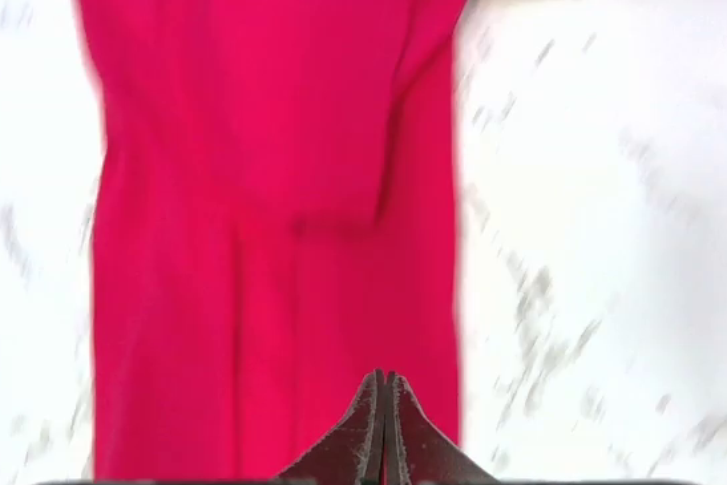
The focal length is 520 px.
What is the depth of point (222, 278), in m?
0.326
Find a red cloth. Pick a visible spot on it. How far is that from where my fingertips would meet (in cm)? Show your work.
Where the fingertips would meet: pixel (385, 387), depth ≈ 14.9 cm
Red cloth: pixel (275, 226), depth ≈ 32.4 cm
Forward = object depth − fingertip depth = 32.4 − 14.9 = 17.5 cm
Right of the fingertips ≈ -7.1 cm
Down from the fingertips ≈ -7.6 cm
Straight-line distance = √(forward² + right² + down²) = √(17.5² + (-7.1)² + (-7.6)²) = 20.4 cm
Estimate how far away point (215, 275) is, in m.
0.327
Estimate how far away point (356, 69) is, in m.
0.316
